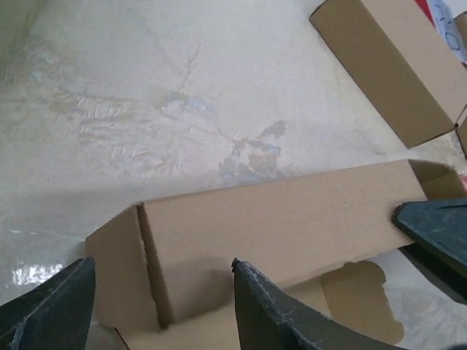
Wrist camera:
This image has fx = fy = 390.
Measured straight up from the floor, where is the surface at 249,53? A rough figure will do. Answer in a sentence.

The surface at 249,53 is 0 cm above the floor.

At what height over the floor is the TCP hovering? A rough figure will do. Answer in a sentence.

The tool tip's height over the floor is 10 cm.

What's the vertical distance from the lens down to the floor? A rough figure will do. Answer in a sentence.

The camera is 23 cm above the floor.

